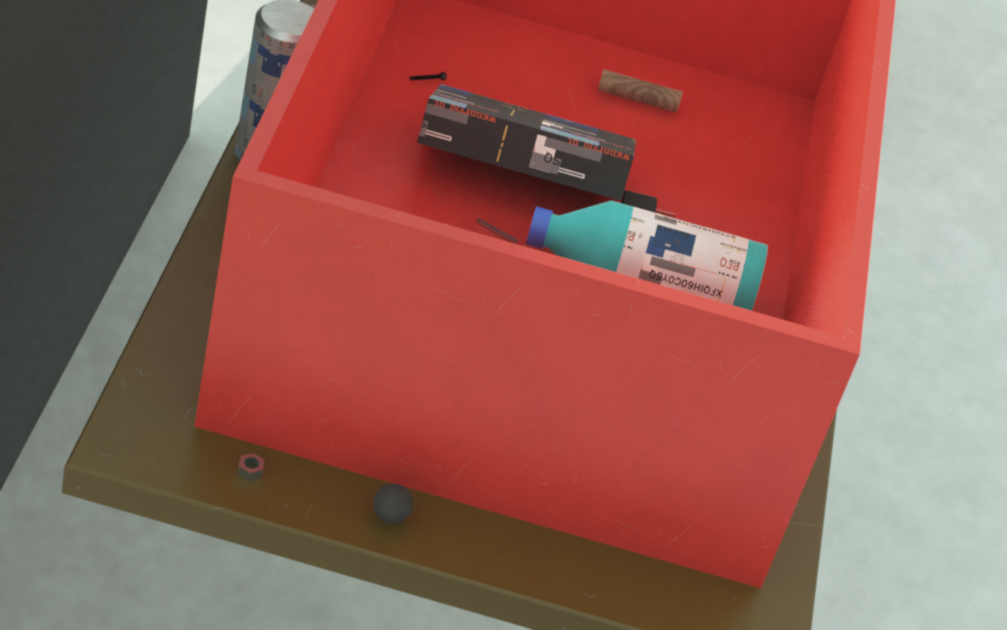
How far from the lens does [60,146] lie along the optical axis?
6.998 ft

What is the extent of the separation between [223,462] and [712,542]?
33.2cm

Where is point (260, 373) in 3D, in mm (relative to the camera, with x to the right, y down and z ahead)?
(-160, 39, 1457)

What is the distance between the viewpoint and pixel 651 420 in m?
1.417

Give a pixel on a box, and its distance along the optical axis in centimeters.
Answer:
[527, 141], 170.6 centimeters

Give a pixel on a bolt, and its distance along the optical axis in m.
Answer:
(440, 75), 1.846 m

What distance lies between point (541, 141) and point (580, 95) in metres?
0.180

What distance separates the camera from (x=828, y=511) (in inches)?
99.51

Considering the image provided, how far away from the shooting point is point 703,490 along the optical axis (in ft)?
4.749

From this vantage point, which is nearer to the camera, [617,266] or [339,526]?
[339,526]

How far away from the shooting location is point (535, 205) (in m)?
1.749

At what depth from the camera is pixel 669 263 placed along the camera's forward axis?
1637 millimetres

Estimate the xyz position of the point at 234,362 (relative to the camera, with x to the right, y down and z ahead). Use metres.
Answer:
(-0.177, 0.031, 1.455)

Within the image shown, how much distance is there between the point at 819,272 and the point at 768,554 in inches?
8.49

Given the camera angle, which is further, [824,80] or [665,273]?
[824,80]

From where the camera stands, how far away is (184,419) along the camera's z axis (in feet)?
4.931

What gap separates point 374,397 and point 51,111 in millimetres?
734

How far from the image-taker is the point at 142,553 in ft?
7.469

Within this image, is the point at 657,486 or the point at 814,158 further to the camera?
the point at 814,158
